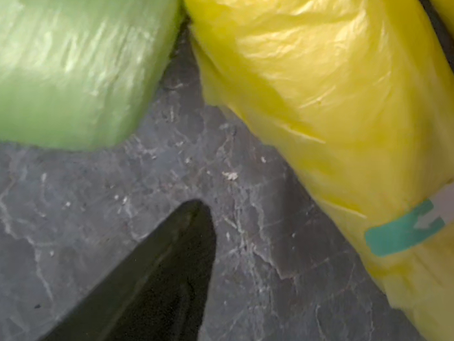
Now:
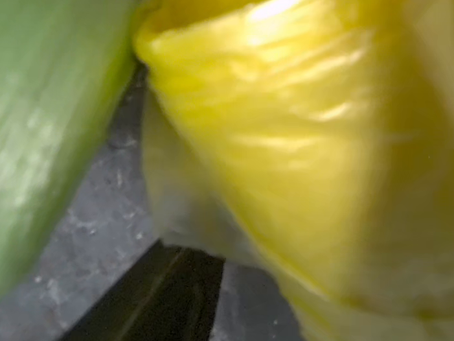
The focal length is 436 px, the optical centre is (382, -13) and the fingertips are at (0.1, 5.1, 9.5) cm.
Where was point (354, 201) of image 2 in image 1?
[326, 65]
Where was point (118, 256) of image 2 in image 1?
[172, 177]
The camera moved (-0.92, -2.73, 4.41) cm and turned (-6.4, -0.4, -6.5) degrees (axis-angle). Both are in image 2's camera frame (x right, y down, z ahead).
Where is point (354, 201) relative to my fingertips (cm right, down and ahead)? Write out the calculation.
In image 1: (326, 65)
Lens distortion: small
Without the rotation = (326, 65) rotated by (6.4, 0.4, 6.5) degrees = (324, 9)
Parallax in y = 9 - 201 = -192 px
Pixels from centre = 9 - (-13) = 22 px
Depth = (focal length * move down - pixels from centre * move ahead) / parallax = (436 * (-2.73) - 22 * 4.41) / (-192) = (-1190.28 - 97.02) / (-192) = -1287.3 / (-192) = 6.7 cm
Right of the camera ~ -0.4 cm
Down from the camera ~ 3.1 cm
From the fingertips = (right, down, depth) - fingertips = (-0.4, 3.1, 6.7) - (0.1, 5.1, 9.5) = (-0.5, -2.0, -2.8) cm
Between the fingers? no
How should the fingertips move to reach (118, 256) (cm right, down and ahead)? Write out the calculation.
In image 1: (172, 177)
Lens distortion: small
Without the rotation = (172, 177) rotated by (6.4, 0.4, 6.5) degrees = (167, 98)
Parallax in y = 98 - 256 = -158 px
Pixels from centre = 98 - (-13) = 111 px
Depth = (focal length * move down - pixels from centre * move ahead) / parallax = (436 * (-2.73) - 111 * 4.41) / (-158) = (-1190.28 - 489.51) / (-158) = -1679.79 / (-158) = 10.6 cm
Right of the camera ~ -6.4 cm
Down from the camera ~ 6.1 cm
From the fingertips = (right, down, depth) - fingertips = (-6.4, 6.1, 10.6) - (0.1, 5.1, 9.5) = (-6.5, 1.0, 1.1) cm
Between the fingers? no
